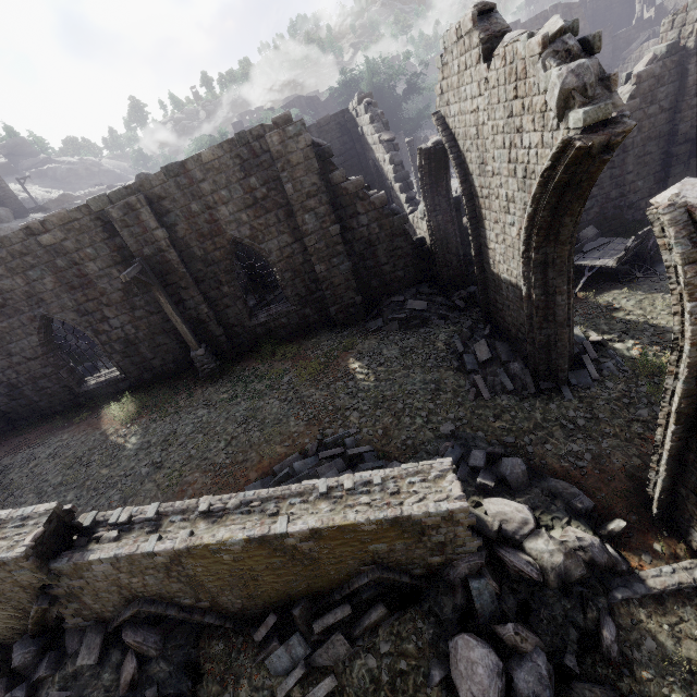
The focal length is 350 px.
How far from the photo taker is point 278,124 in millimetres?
10844

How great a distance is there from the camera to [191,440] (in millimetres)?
10445

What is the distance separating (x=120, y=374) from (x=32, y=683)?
1019 cm

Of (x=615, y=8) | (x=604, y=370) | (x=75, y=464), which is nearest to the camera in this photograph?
(x=604, y=370)

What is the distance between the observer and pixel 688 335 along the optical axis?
4199 millimetres

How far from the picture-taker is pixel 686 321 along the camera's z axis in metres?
4.20

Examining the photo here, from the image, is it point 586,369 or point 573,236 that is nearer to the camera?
point 573,236

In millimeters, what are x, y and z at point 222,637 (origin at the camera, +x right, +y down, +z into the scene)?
(-2298, 5283, 6367)

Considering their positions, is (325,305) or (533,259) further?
(325,305)

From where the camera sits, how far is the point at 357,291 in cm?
1371

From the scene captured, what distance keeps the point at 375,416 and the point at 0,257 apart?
43.6ft

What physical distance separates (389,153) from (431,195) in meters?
5.67

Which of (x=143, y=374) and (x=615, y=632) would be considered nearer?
(x=615, y=632)

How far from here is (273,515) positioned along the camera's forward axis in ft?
18.5

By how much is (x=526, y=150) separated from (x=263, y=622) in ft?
32.0

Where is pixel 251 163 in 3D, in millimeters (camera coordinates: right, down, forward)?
(-3151, -5967, 11266)

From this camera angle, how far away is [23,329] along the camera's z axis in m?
12.7

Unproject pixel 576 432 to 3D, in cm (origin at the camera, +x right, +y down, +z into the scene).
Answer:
(501, 185, 765)

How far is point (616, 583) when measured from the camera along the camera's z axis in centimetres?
573

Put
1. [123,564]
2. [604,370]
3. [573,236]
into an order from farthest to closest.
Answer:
1. [604,370]
2. [573,236]
3. [123,564]

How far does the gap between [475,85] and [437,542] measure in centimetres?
856

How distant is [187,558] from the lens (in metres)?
5.33

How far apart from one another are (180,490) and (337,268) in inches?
345
